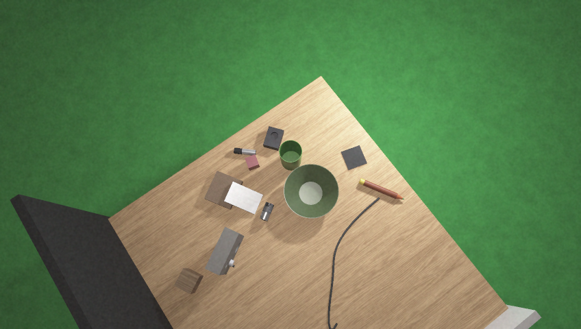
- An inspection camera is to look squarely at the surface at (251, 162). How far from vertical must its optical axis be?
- 1°
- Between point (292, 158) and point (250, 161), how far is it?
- 5.0 inches
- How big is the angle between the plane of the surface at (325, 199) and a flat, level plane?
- 42°
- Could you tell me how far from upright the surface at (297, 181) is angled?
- 47°
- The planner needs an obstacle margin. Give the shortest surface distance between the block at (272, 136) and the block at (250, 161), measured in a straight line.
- 1.5 inches
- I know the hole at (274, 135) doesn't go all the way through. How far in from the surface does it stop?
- 0.3 inches
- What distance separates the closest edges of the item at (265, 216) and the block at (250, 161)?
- 4.3 inches
